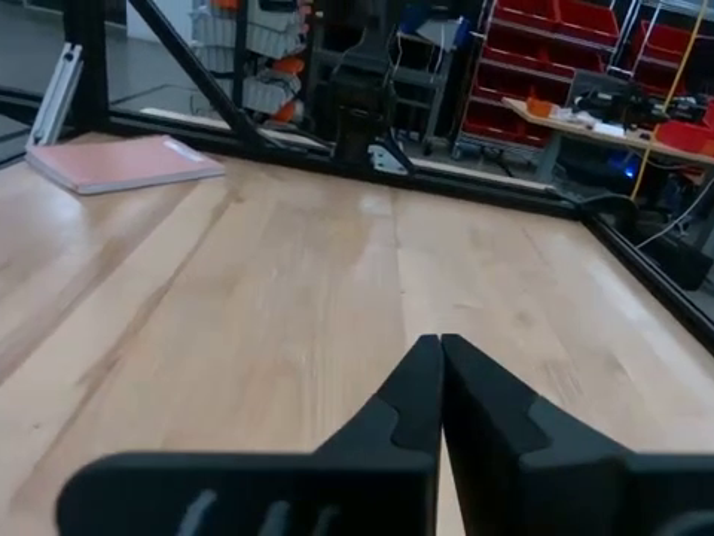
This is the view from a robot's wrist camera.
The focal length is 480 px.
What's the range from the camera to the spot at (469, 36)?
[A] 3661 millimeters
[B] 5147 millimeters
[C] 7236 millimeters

[A]

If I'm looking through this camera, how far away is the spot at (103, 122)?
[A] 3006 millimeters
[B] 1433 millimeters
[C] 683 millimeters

[C]

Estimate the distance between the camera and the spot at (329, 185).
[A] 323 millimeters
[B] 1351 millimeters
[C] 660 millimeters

[C]

